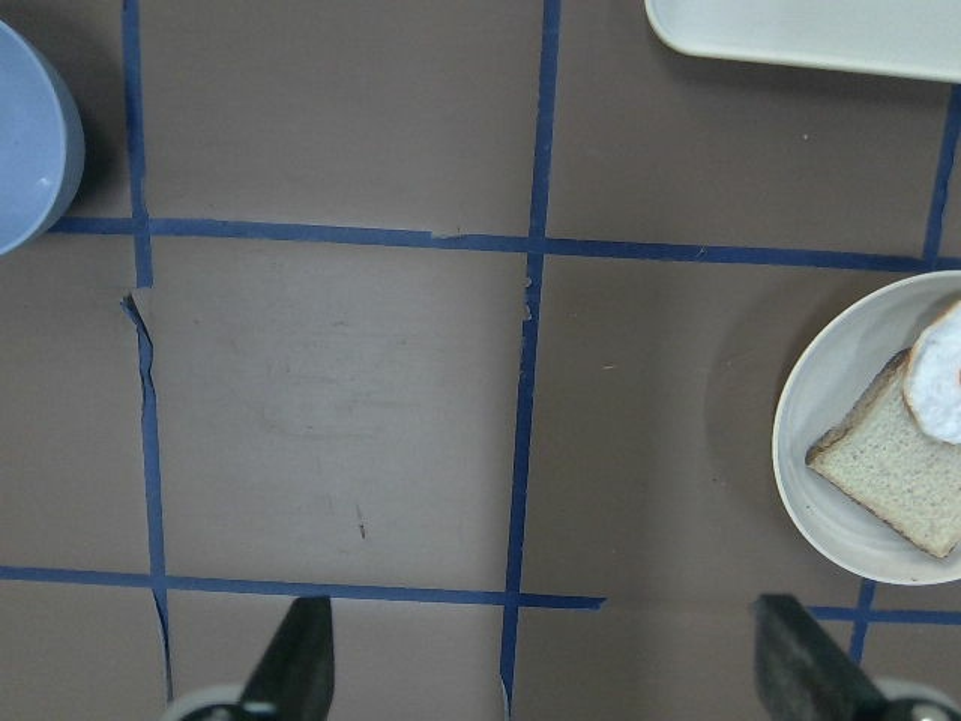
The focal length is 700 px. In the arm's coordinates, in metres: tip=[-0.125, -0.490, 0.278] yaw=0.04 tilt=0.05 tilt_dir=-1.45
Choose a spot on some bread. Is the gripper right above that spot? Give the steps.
Bread: at (903, 473)
Spot straight below the gripper: (505, 379)
Error right in the image ≈ 0.246 m
Error up in the image ≈ -0.062 m
Image right, in the arm's axes = (cos(yaw), sin(yaw)) = (cos(0.04), sin(0.04)) = (0.999, 0.040)
Image up, in the arm's axes = (-sin(yaw), cos(yaw)) = (-0.040, 0.999)
Move = error right * image right + error up * image up = 0.246 * (0.999, 0.040) + (-0.062) * (-0.040, 0.999) = (0.248, -0.052) m
New position = tip + move = (-0.125, -0.490) + (0.248, -0.052) = (0.123, -0.542) m
Distance to move = sqrt(0.248^2 + (-0.052)^2) = 0.253 m
Lined up (within 0.02 m)? 0.253 >= 0.02, so no
